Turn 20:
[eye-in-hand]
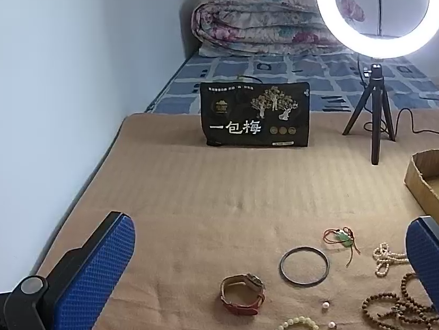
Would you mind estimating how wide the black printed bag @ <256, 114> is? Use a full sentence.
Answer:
The black printed bag @ <256, 114> is roughly 5.6 inches across.
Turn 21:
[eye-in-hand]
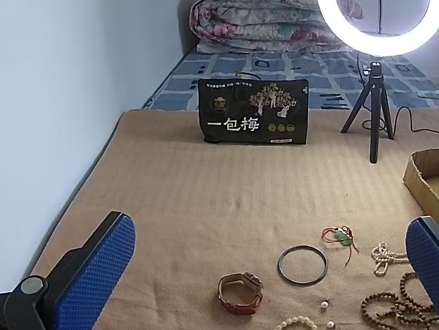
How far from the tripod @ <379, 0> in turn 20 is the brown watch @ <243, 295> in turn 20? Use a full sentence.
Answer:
distance from the brown watch @ <243, 295> in turn 20 to the tripod @ <379, 0> in turn 20 is roughly 22.2 inches
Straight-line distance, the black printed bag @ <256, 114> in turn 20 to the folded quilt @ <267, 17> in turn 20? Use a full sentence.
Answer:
From the black printed bag @ <256, 114> in turn 20 to the folded quilt @ <267, 17> in turn 20 it is 30.5 inches.
